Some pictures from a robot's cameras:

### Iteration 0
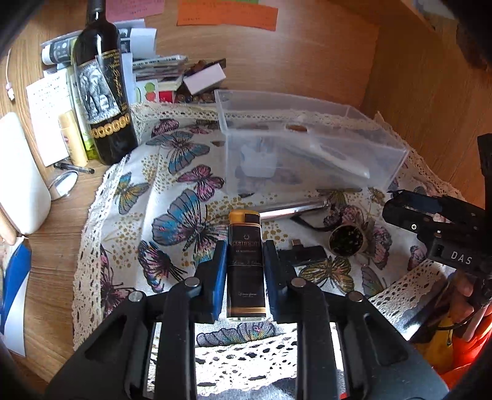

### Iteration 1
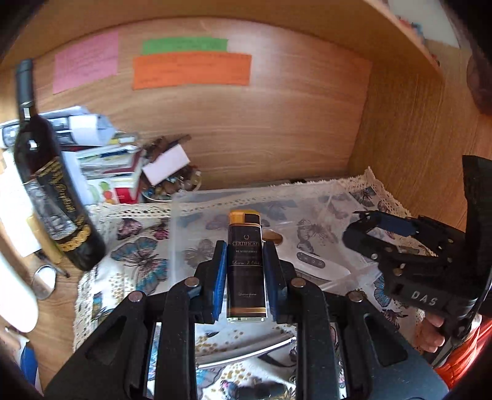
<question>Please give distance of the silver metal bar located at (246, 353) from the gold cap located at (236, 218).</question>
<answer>136 millimeters</answer>
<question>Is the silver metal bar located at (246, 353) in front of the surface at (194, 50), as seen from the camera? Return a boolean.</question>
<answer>true</answer>
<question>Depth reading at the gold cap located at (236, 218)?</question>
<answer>135 millimeters</answer>
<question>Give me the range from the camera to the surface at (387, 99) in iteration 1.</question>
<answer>302 millimeters</answer>
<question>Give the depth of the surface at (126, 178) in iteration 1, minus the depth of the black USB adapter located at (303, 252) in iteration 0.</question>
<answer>75 millimeters</answer>
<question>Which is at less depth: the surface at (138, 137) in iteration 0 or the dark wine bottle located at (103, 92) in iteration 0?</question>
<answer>the dark wine bottle located at (103, 92) in iteration 0</answer>
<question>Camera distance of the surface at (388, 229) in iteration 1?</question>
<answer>163 millimeters</answer>
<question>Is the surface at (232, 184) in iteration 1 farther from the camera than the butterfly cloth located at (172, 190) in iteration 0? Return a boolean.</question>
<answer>true</answer>
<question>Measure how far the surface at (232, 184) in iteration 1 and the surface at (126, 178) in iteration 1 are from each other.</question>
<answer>233 millimeters</answer>
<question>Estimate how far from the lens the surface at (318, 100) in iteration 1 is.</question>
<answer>349 millimeters</answer>
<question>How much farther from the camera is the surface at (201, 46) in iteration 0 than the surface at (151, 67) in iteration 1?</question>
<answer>57 millimeters</answer>
